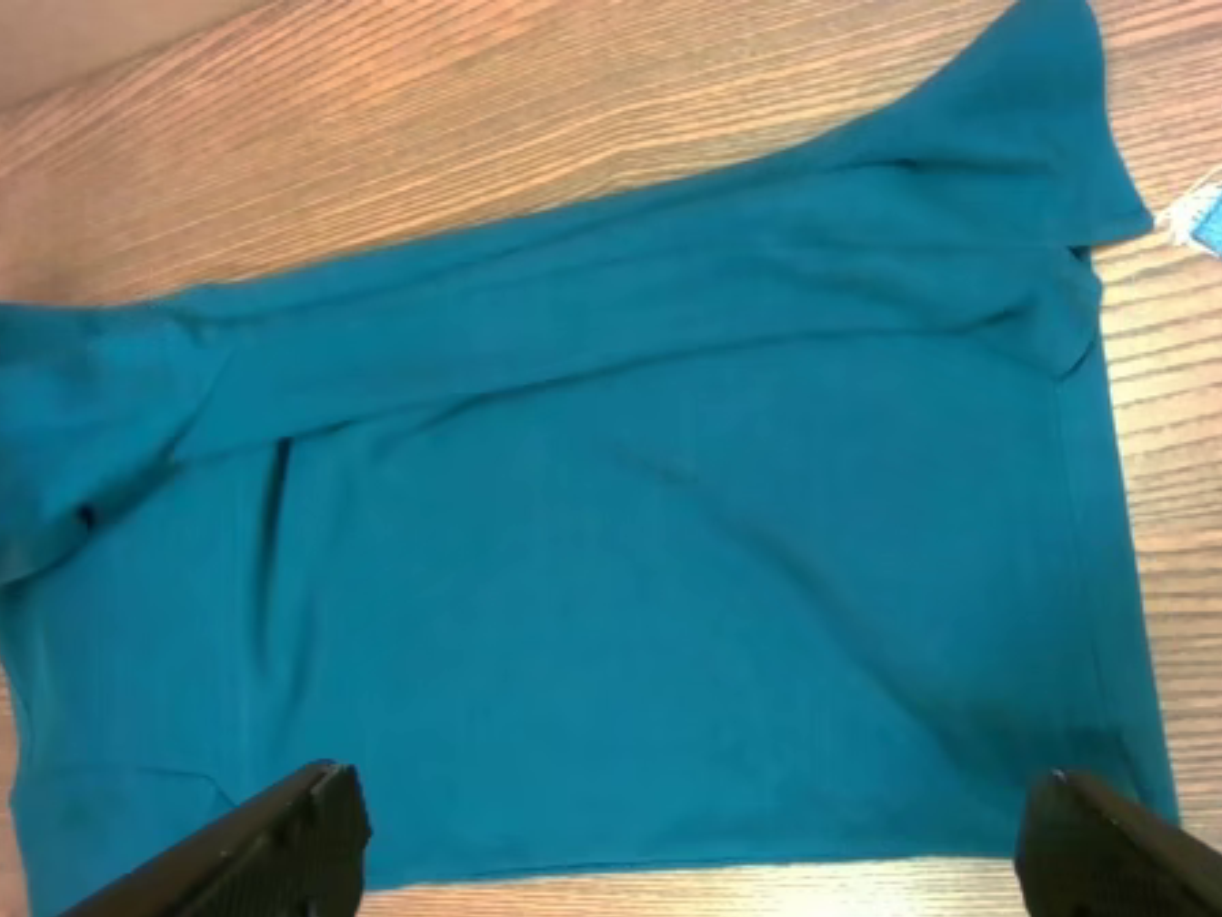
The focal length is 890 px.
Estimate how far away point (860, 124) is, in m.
0.387
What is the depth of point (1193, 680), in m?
0.358
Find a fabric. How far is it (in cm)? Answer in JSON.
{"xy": [579, 514], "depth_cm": 45.1}
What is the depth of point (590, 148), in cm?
45.5
